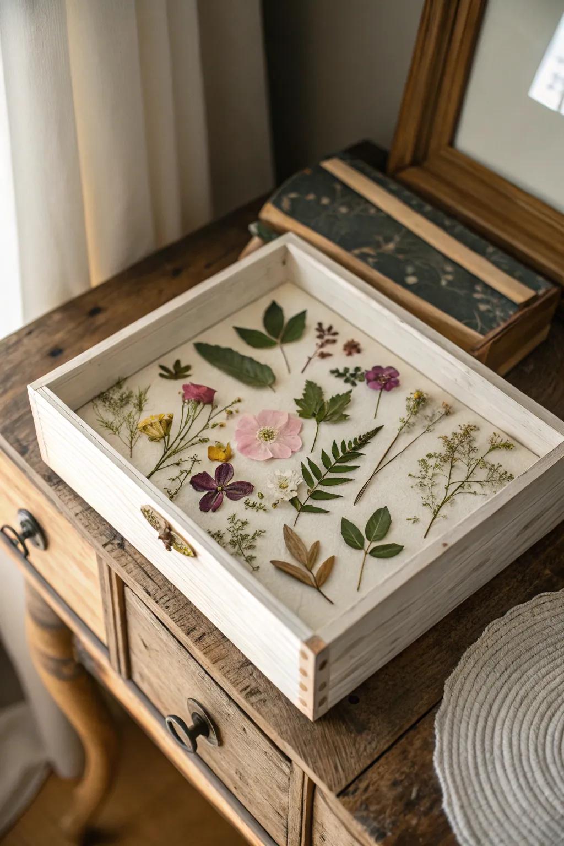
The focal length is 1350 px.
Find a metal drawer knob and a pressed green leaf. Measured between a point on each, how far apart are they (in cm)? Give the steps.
Metal drawer knob: at (194, 729), depth: about 96.2 cm
Pressed green leaf: at (237, 364), depth: about 96.4 cm
Difference across the image: about 26.1 cm
Depth difference = 96.4 - 96.2 = 0.2 cm
Total distance = sqrt(difference across the image^2 + depth difference^2) = sqrt(26.1^2 + 0.2^2) = 26.1 cm
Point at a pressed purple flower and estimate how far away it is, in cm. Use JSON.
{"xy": [219, 487], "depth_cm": 88.9}
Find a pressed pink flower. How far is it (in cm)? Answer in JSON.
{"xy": [268, 435], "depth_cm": 91.8}
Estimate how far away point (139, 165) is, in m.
1.081
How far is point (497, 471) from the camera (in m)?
0.893
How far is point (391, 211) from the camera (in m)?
1.050
